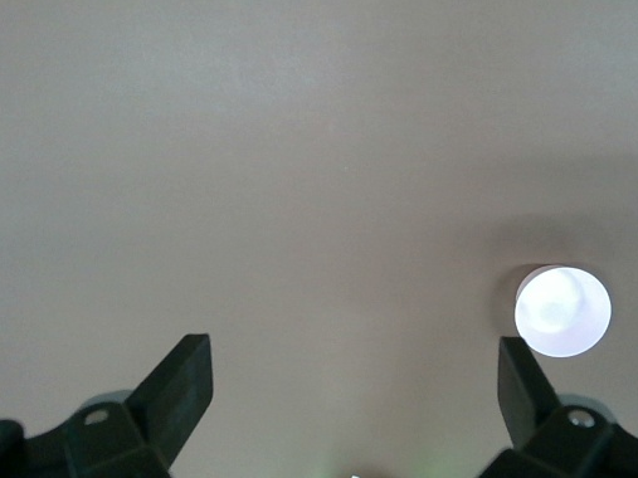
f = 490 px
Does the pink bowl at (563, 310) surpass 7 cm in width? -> Yes
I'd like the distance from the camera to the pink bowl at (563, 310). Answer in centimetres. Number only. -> 63.1
